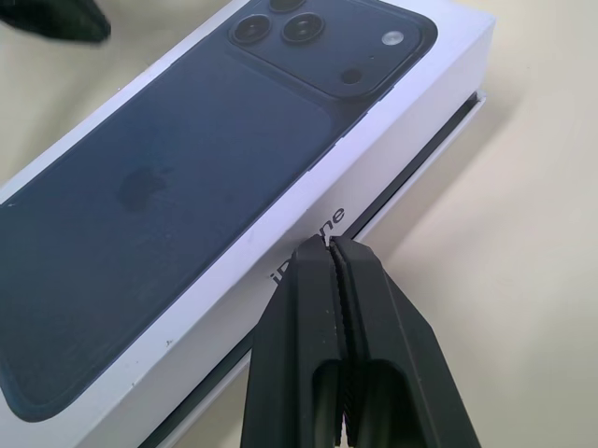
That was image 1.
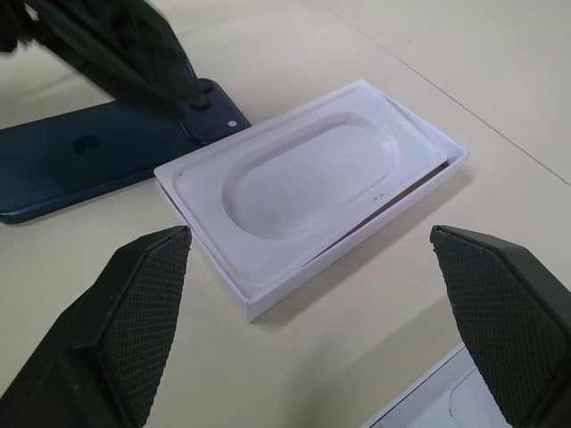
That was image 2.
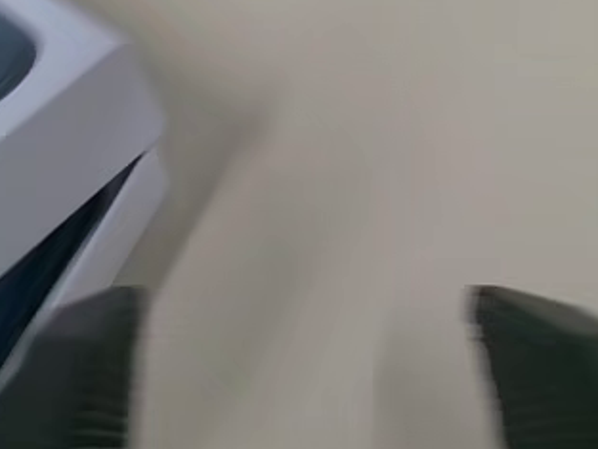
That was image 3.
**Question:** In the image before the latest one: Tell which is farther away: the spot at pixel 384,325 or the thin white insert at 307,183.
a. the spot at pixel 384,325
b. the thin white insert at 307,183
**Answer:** b

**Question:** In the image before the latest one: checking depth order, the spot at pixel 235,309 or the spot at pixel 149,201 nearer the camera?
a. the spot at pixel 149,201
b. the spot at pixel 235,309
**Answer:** b

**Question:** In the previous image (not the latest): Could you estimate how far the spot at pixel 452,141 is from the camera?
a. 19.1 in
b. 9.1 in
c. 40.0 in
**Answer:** b

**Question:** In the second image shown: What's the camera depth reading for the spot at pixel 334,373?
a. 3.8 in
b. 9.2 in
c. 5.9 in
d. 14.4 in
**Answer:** c

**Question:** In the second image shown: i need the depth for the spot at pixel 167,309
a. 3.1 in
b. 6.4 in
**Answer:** a

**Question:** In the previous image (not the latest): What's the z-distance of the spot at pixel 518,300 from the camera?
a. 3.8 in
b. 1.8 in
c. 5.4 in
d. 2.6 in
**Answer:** d

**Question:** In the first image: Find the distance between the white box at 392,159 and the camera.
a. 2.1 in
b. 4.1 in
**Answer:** b

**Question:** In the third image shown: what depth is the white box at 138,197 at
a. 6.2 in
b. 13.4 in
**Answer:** a

